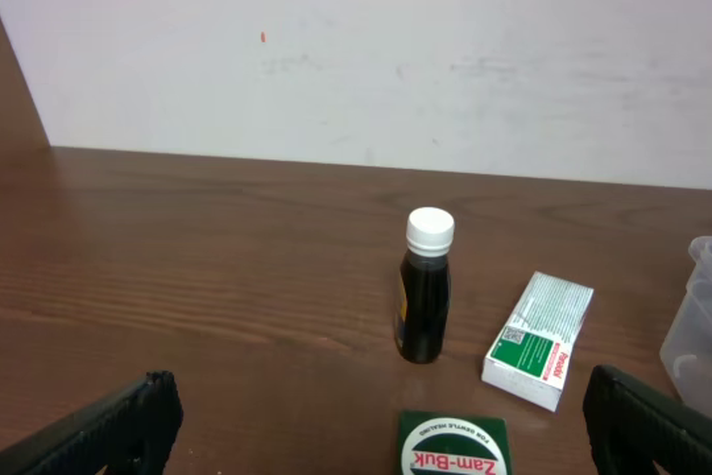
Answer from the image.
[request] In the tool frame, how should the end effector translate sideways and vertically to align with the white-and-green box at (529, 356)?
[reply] right: 10.6 cm and down: 12.5 cm
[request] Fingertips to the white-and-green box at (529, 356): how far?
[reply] 22.4 cm
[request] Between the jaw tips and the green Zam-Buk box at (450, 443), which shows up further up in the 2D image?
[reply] the jaw tips
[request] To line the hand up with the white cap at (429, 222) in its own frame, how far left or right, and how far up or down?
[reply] right: 3.6 cm and down: 3.6 cm
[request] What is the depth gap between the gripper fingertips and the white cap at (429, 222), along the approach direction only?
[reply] 17.3 cm
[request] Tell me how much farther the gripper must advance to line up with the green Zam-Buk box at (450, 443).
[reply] 9.1 cm
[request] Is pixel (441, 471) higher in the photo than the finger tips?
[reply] no
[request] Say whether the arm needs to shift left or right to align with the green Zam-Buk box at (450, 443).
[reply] right
